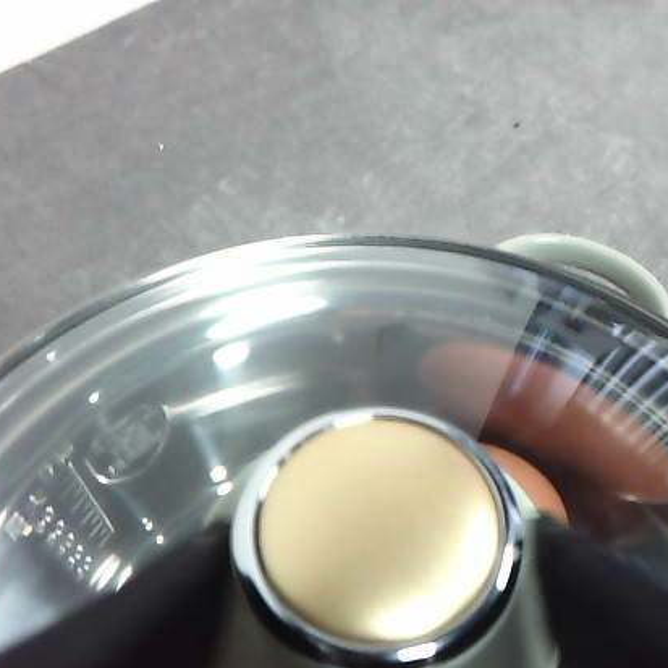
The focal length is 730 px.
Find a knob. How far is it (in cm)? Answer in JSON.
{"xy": [379, 528], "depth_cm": 11.4}
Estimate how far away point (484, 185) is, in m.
0.442
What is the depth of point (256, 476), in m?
0.122
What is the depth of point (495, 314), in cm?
22.1
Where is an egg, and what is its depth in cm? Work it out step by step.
Pixel: (532, 479)
Edge pixels: (493, 445), (569, 520)
Apparent size = √((569 - 493)² + (520 - 445)²) = 107 px
Real size ≈ 3.3 cm
Distance = focal length · real size / apparent size = 730 · 3.3 / 107 = 22.5 cm
